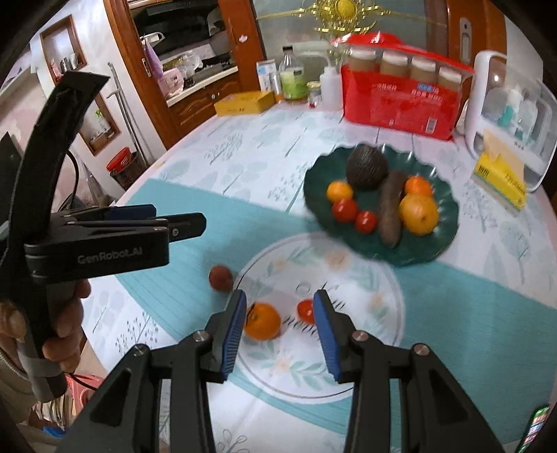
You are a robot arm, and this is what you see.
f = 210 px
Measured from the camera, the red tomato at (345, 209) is 25 cm away.
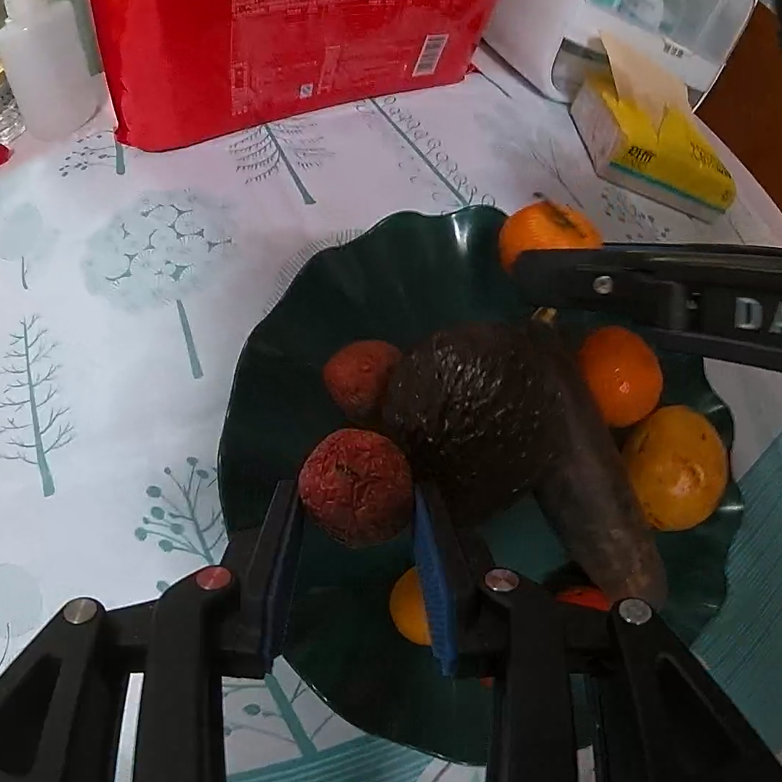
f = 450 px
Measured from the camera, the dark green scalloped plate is 19 cm away.
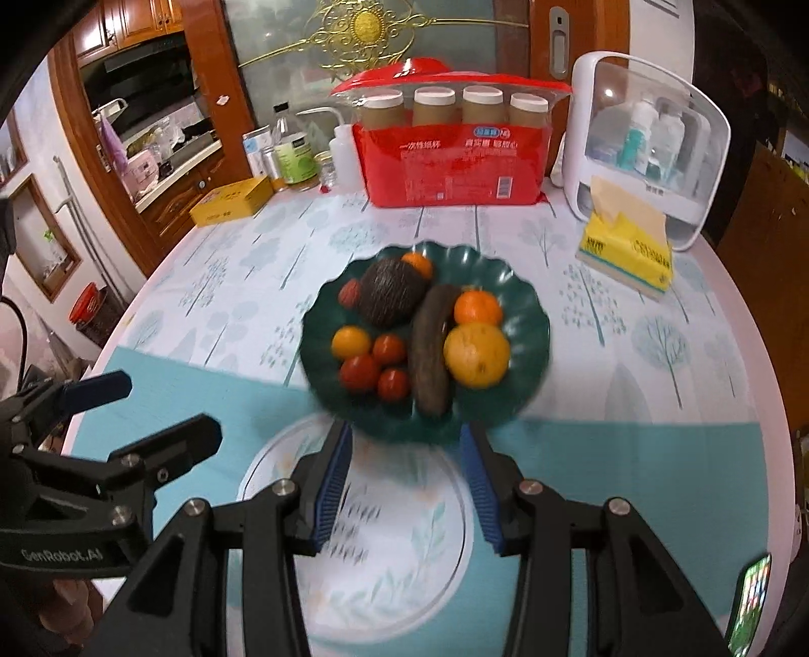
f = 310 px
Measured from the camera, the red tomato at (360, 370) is 26 cm away.
